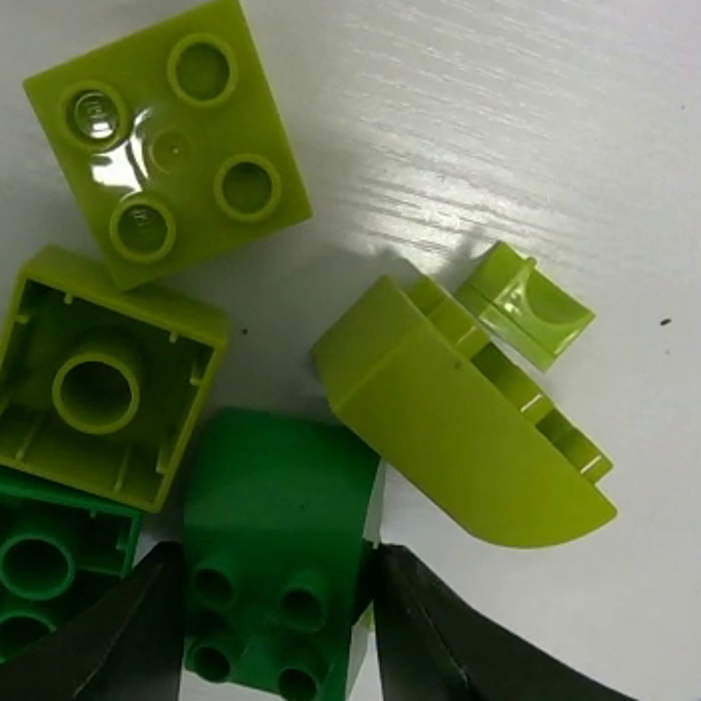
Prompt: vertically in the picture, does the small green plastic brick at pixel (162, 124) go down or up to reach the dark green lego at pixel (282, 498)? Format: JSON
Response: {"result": "down"}

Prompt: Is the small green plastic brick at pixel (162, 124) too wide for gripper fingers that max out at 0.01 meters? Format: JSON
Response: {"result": true}

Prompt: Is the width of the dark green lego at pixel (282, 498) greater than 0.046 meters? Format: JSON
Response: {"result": false}

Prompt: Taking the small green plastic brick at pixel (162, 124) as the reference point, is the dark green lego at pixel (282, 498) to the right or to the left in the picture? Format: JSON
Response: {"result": "right"}

